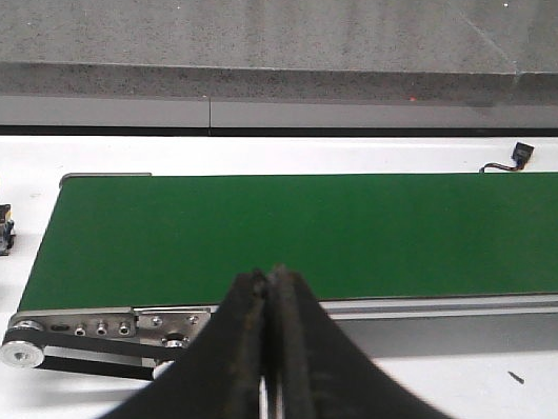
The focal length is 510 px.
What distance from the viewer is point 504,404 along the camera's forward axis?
39.8 centimetres

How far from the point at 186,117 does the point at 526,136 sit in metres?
0.454

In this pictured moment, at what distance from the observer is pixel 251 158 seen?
2.027 feet

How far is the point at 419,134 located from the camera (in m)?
0.688

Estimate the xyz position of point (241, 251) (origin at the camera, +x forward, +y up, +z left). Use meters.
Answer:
(0.403, -0.032, 0.029)

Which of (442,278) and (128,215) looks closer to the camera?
(442,278)

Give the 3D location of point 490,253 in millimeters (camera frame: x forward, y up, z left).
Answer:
(420, -35, -168)

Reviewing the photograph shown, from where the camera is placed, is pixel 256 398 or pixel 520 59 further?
pixel 520 59

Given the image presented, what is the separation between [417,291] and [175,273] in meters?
0.178

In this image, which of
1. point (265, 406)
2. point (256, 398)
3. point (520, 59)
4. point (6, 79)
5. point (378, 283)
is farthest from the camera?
point (520, 59)

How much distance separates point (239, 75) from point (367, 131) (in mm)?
190

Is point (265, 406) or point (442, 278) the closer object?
point (265, 406)

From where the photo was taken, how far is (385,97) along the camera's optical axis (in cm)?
63.3

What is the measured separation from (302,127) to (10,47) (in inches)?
14.06

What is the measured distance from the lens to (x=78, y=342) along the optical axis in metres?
0.338

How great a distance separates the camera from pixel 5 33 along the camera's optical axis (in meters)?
0.608

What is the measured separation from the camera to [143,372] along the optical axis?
364 mm

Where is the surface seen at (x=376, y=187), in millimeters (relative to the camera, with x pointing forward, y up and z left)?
(478, 20, -90)

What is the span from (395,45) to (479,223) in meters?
0.315

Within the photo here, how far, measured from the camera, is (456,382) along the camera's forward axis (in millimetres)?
409

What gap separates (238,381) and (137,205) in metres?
0.383

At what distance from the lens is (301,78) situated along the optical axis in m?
0.604

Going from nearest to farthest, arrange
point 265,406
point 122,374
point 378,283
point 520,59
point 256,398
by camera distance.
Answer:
point 256,398, point 265,406, point 122,374, point 378,283, point 520,59
